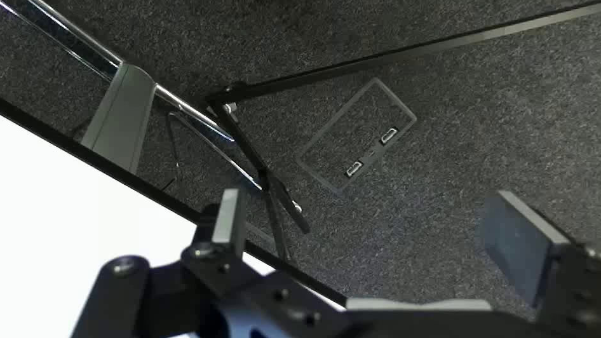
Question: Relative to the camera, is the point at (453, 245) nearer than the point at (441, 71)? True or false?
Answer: false

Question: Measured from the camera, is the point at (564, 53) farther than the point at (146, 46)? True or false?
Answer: true

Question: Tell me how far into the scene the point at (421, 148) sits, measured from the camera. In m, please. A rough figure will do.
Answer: about 1.4 meters

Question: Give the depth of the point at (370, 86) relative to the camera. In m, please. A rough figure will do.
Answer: about 1.3 meters

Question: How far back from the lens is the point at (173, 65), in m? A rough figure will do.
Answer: about 1.1 meters

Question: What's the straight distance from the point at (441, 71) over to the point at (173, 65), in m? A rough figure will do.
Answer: about 0.8 meters

